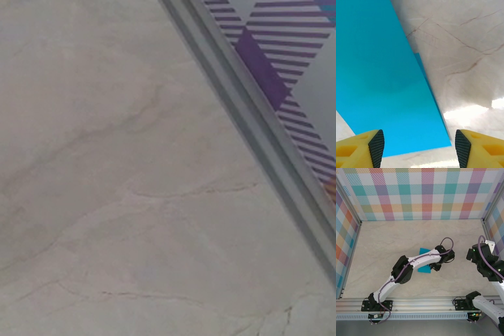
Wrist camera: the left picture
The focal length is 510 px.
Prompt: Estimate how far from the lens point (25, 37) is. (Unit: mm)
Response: 476 mm

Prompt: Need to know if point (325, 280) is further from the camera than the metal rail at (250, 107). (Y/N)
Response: N

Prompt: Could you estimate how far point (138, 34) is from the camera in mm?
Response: 501 mm

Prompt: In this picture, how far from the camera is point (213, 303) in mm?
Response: 393 mm

